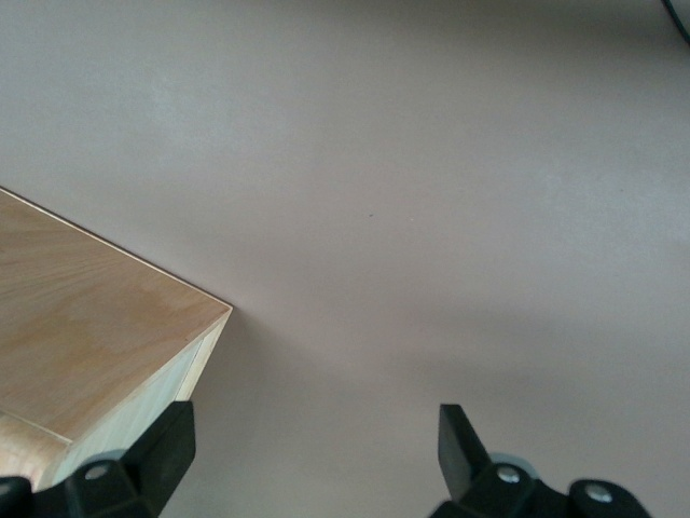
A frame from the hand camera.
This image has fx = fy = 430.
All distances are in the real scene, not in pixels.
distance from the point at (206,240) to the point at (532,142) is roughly 43 centimeters
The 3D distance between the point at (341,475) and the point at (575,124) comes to 56 centimeters.
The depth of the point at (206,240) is 56 centimeters.
